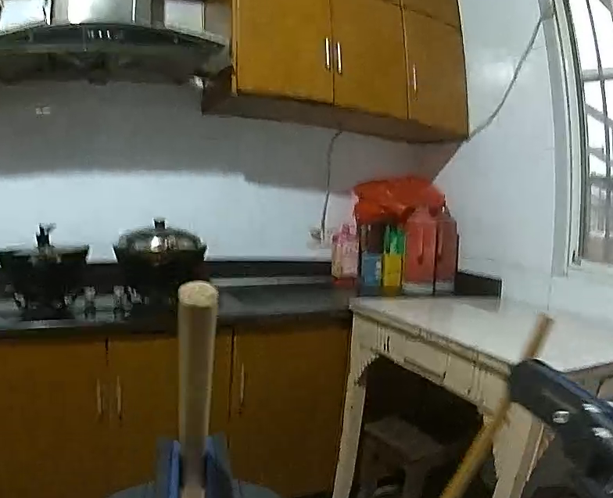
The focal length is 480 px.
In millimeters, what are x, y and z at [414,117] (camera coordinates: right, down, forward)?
(465, -553, 1938)

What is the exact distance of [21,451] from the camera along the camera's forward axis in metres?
1.125

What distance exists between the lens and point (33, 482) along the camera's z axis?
3.762ft

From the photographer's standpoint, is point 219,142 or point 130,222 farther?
point 219,142

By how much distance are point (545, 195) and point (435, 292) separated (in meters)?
0.636

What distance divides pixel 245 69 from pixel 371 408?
1.232 metres

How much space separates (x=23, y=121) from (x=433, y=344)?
1613 mm

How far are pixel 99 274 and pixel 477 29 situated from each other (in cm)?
198.7

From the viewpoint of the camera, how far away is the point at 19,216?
1.576m

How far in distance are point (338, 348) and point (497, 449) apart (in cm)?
73.0

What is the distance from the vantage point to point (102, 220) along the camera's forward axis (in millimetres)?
1730

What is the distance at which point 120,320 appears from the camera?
125.8 centimetres

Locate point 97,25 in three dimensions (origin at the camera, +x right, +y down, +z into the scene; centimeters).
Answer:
(-58.4, -71.3, 126.2)

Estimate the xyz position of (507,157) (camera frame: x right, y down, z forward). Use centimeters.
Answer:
(87.6, -41.3, 192.4)

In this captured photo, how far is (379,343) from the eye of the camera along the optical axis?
55.39 inches

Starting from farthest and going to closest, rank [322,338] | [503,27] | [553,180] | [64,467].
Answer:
[503,27] → [553,180] → [322,338] → [64,467]

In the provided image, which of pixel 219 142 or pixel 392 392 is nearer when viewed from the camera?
pixel 392 392

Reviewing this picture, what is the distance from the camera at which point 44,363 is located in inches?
45.42

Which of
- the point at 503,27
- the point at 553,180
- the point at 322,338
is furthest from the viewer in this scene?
the point at 503,27

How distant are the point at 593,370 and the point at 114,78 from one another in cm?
182.2

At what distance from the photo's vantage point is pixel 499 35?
6.168 feet

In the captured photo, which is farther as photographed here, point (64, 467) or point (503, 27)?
point (503, 27)

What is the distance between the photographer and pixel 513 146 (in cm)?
188.9
